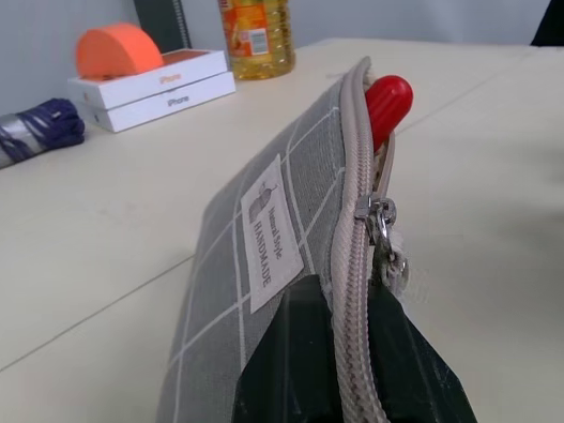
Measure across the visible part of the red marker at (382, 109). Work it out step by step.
Actual size ≈ 1.3 cm
Edges: (365, 96), (399, 122)
Size in the image = √((399 - 365)² + (122 - 96)²) = 43 px
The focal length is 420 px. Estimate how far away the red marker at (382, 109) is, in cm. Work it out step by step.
Distance from the camera = focal length × actual size / size in the image = 420 × 1.3 / 43 = 12.7 cm
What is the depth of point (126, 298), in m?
0.237
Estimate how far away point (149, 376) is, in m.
0.187
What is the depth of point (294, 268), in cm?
11.3
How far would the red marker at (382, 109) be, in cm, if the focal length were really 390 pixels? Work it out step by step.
Distance from the camera = focal length × actual size / size in the image = 390 × 1.3 / 43 = 11.8 cm
